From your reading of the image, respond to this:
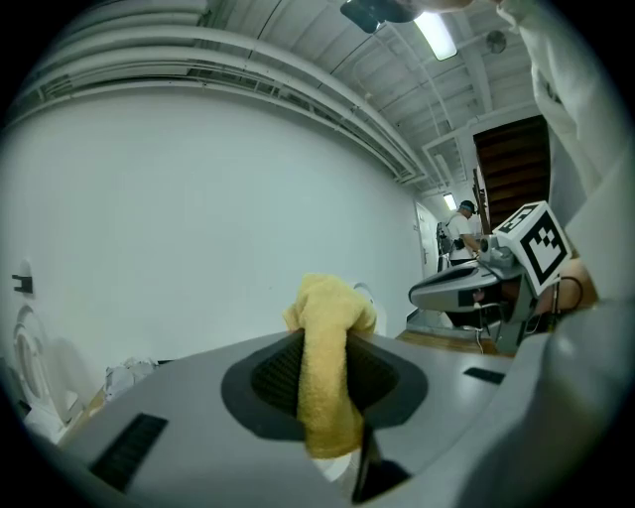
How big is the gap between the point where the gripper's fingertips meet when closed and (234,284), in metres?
0.788

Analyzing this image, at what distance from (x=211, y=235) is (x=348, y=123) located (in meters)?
1.651

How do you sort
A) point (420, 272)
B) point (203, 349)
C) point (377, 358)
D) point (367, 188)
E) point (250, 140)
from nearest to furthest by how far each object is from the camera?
point (377, 358) → point (203, 349) → point (250, 140) → point (367, 188) → point (420, 272)

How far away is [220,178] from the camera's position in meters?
0.733

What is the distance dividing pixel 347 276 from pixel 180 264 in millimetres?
1145

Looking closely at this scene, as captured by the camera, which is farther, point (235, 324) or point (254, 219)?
point (254, 219)

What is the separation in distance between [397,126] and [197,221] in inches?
90.13

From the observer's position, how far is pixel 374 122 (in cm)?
119.5

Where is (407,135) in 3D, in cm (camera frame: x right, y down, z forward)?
(117.8, -158.7, 149.8)

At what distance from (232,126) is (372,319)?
1331 mm

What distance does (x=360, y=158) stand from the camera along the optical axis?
161.7cm

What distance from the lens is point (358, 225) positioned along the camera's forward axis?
140.7 cm

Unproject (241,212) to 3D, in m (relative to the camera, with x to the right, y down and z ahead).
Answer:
(-0.445, -0.245, 0.798)

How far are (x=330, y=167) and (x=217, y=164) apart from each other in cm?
95.3

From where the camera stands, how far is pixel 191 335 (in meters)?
0.573

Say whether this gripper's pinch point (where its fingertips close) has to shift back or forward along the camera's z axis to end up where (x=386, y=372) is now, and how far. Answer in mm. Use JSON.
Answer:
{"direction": "back", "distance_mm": 52}

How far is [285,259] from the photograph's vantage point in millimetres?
934

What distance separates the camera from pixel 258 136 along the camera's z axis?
886 mm

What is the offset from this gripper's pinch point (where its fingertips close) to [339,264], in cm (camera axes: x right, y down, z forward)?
(16.6, 2.4, 109.3)

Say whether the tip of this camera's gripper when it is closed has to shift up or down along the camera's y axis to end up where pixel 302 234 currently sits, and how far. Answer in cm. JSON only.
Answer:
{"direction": "up", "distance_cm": 19.4}

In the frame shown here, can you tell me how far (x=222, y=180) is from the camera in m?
0.739

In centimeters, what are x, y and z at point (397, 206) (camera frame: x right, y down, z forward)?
(118.2, -72.0, 203.5)

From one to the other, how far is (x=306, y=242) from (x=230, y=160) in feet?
2.425

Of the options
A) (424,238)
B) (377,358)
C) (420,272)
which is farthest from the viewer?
(424,238)

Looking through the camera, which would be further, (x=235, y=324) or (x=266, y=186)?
(x=266, y=186)

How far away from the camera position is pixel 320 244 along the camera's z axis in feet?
3.650
